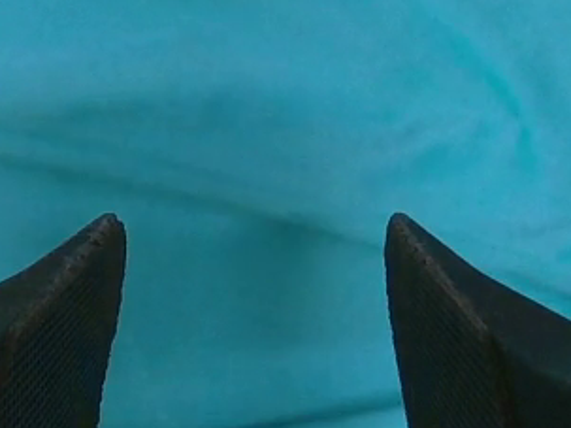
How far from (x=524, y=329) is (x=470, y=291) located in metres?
0.014

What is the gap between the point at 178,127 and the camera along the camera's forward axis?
18.5 centimetres

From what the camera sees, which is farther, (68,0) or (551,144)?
(551,144)

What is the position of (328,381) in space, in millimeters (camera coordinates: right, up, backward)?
(11, -43, -200)

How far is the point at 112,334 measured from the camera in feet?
0.457

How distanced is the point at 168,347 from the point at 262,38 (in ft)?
0.270

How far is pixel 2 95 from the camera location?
0.574 ft

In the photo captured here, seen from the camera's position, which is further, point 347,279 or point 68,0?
point 347,279

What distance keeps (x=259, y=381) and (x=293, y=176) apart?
0.054 m

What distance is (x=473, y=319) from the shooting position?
0.308ft

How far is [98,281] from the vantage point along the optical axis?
12.6 centimetres

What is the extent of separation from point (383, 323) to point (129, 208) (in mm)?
73

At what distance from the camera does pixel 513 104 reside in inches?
7.74

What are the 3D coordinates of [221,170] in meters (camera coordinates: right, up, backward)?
(-0.016, 0.011, -0.188)

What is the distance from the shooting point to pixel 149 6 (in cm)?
18.0

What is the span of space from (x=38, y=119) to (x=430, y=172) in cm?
10.1

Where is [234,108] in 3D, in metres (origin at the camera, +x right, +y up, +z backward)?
(-0.013, 0.027, -0.186)

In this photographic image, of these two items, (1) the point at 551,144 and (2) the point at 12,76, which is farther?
(1) the point at 551,144

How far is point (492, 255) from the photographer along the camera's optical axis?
7.87 inches

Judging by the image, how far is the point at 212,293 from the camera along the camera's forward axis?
19.2 cm

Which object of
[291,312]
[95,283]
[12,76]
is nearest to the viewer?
[95,283]

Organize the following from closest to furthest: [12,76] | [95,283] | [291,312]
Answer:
1. [95,283]
2. [12,76]
3. [291,312]

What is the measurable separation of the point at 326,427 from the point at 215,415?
0.097 feet
